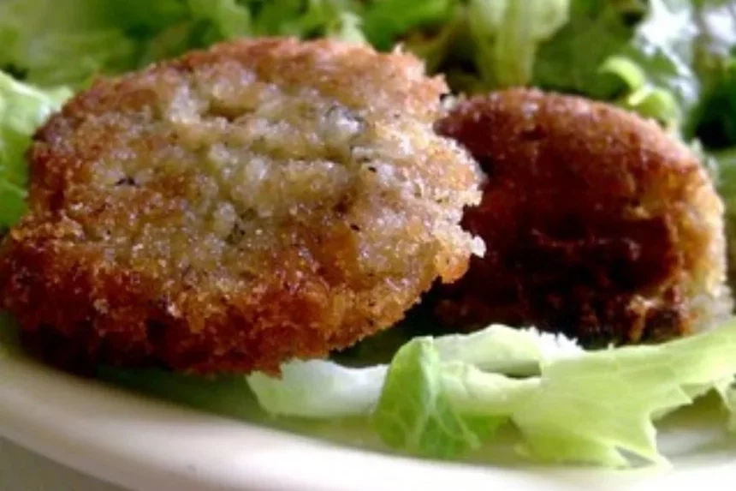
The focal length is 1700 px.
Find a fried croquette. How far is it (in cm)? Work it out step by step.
Pixel: (585, 224)
Edge pixels: (436, 127), (727, 312)
Size in pixels = sqrt((727 - 436)^2 + (312 - 127)^2) = 345 px
Physical size: about 6.1 cm
Distance = focal length * physical size / size in pixels = 1700 * 6.1 / 345 = 30.1 cm
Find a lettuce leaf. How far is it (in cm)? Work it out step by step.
Pixel: (370, 379)
Edge pixels: (260, 399), (573, 343)
Size in pixels = sqrt((573 - 260)^2 + (399 - 343)^2) = 318 px
Physical size: about 5.0 cm
Distance = focal length * physical size / size in pixels = 1700 * 5.0 / 318 = 26.7 cm
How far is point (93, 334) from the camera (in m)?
0.26
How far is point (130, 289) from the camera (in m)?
0.26
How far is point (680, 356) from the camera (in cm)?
26.0
